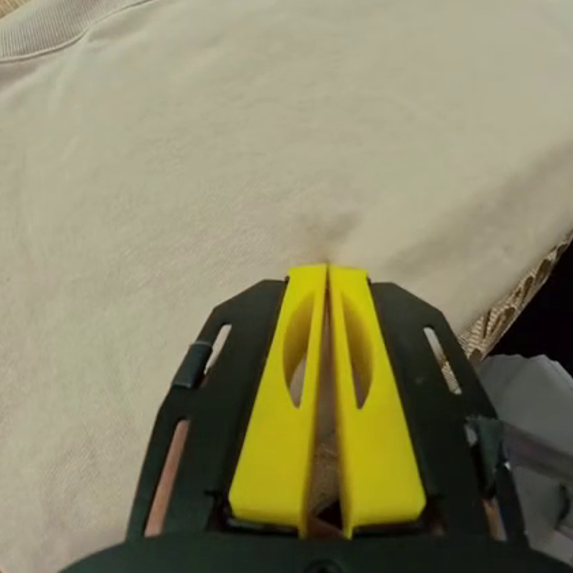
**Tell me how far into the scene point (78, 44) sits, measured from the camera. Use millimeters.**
195 millimeters.

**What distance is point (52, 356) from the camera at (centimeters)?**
14.9 centimeters.

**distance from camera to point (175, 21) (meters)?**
0.202 meters.

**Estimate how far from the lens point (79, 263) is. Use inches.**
6.3 inches.

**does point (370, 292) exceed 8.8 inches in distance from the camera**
No.

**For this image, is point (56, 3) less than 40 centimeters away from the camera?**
Yes.

